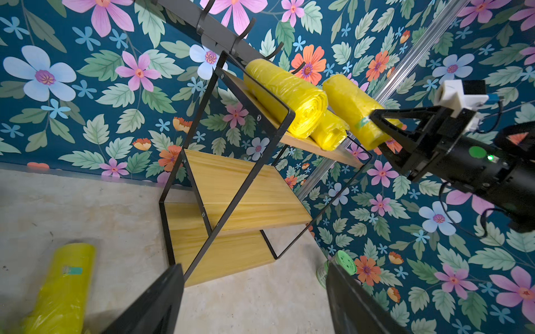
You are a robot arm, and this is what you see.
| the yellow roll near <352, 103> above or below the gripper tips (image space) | above |
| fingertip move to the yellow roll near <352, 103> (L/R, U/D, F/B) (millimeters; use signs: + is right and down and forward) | (+139, -44, +225) |
